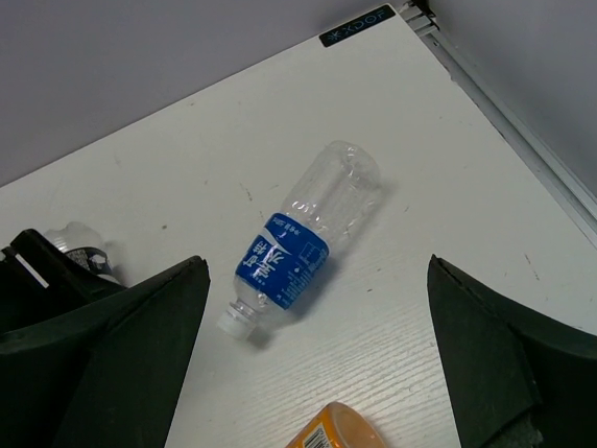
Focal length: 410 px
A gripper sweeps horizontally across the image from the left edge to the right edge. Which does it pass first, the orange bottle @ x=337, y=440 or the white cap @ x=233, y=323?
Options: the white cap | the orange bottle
the white cap
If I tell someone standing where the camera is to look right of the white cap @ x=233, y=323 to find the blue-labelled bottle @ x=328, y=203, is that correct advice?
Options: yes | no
yes
